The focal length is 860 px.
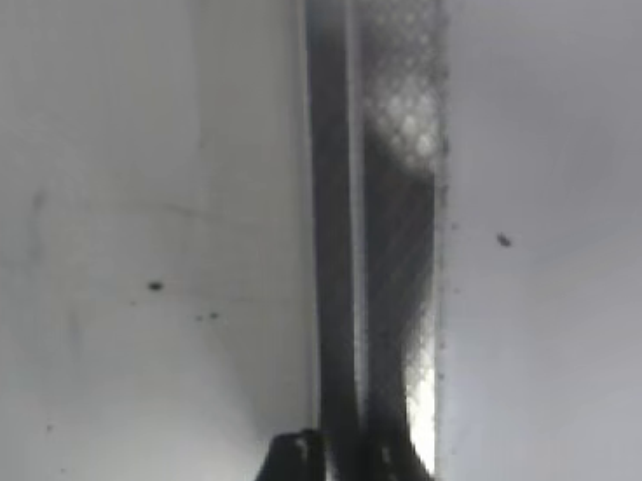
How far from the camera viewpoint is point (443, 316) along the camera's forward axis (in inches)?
4.88

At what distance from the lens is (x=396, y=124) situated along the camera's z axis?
0.11m

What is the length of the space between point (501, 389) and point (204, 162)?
0.06m

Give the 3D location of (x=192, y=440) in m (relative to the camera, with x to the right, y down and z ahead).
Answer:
(-0.019, 0.030, 0.128)

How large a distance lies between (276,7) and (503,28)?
0.03m

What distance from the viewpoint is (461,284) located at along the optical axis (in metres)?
0.12

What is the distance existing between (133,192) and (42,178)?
0.01 metres

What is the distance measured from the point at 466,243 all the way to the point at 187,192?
0.04m

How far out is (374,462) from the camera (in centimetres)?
10.7

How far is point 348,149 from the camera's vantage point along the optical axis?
11.3 cm

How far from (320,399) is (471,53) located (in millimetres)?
54

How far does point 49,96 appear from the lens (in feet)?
0.36

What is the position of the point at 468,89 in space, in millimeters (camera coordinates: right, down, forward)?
(19, -20, 113)

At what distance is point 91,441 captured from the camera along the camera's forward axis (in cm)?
12.7

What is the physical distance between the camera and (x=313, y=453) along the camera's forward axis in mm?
109

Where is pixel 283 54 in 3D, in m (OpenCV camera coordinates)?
(-0.005, -0.023, 0.110)

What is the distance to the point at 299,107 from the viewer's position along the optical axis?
0.11 metres
